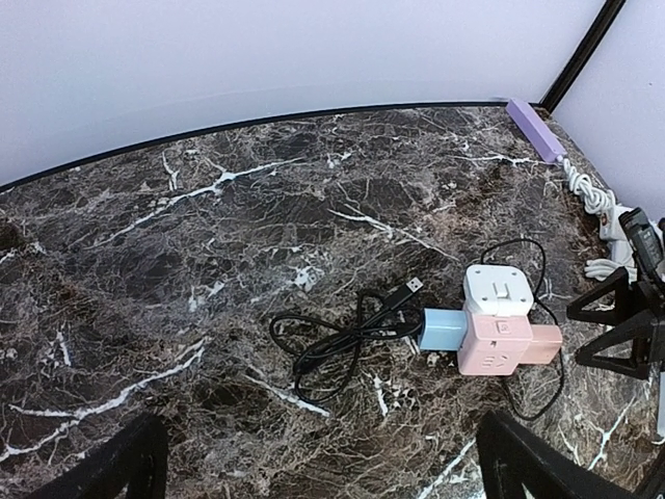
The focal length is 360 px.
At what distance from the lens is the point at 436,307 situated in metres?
0.380

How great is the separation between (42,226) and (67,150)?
0.122 m

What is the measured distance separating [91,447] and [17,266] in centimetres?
22.9

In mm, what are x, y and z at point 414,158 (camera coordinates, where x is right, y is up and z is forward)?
(132, 134, 497)

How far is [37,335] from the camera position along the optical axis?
0.927ft

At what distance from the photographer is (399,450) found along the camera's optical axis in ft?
0.969

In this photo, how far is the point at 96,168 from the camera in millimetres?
397

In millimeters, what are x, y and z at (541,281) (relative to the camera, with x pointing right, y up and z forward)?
(300, -42, 425)

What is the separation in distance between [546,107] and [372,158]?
2.014 feet

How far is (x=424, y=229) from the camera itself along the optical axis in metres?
0.432

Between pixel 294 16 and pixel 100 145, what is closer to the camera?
pixel 294 16

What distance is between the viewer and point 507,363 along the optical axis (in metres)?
0.300

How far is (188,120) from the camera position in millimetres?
456

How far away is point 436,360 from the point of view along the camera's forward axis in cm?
34.7

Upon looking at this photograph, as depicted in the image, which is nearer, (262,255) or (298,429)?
(298,429)

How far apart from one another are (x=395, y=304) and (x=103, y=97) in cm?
42.4

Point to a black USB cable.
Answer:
[343, 337]

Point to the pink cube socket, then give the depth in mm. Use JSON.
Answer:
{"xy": [486, 352], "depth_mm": 293}

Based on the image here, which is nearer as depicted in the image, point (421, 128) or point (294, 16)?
point (294, 16)
